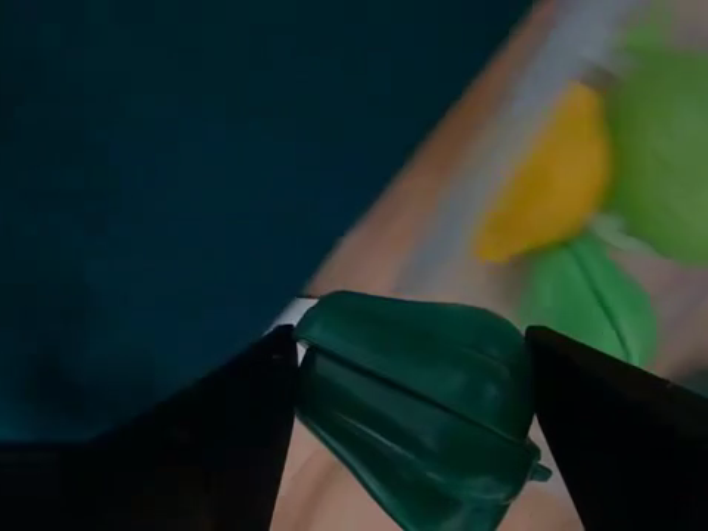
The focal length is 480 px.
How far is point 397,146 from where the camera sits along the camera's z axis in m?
0.17

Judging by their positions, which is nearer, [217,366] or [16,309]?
[16,309]

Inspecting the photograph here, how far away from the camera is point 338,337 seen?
3.64 inches

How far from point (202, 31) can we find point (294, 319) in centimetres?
10.9

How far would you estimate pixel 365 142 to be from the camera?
0.17 meters

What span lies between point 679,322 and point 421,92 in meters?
0.16

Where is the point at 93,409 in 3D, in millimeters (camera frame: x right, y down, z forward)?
(-108, 60, 200)

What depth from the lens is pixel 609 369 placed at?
0.259ft

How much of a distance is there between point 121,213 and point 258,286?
0.06 m

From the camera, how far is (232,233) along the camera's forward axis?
0.18 metres

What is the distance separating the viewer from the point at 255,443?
7.6 cm

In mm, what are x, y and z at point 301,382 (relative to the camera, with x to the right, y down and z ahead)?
(-10, 23, 95)

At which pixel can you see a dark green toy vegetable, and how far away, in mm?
[415, 397], 88 mm

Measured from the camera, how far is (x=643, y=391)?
0.230 feet

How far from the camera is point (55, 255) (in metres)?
0.18

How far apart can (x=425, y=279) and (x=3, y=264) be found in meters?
0.16

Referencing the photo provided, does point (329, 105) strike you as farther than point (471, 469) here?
Yes

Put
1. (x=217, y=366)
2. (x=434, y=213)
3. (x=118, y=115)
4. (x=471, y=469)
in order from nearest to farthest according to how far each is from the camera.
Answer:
(x=471, y=469) → (x=118, y=115) → (x=434, y=213) → (x=217, y=366)
